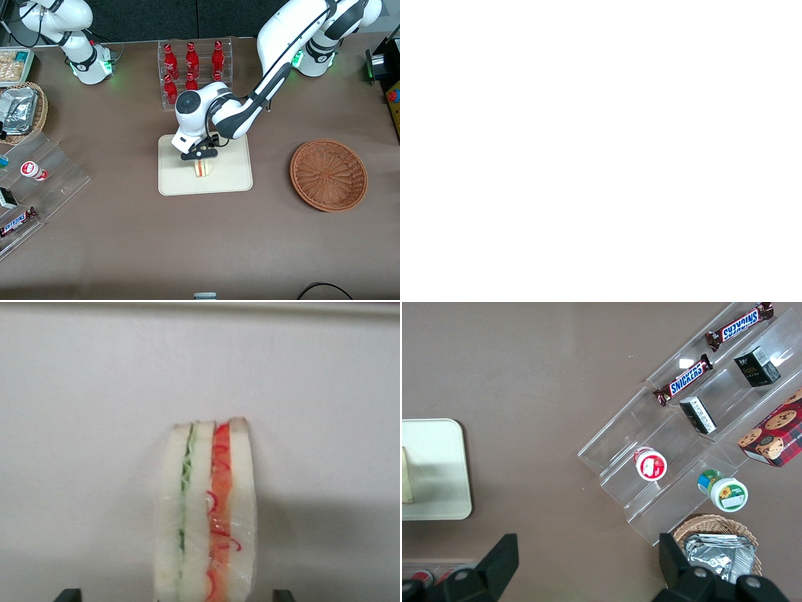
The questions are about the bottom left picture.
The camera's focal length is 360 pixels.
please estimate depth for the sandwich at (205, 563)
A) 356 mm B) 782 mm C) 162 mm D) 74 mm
C) 162 mm
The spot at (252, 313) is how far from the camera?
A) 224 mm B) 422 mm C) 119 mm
A) 224 mm
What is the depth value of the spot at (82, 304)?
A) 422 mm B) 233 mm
B) 233 mm
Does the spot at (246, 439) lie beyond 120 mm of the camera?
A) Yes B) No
A) Yes
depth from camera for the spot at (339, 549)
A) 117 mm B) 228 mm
B) 228 mm
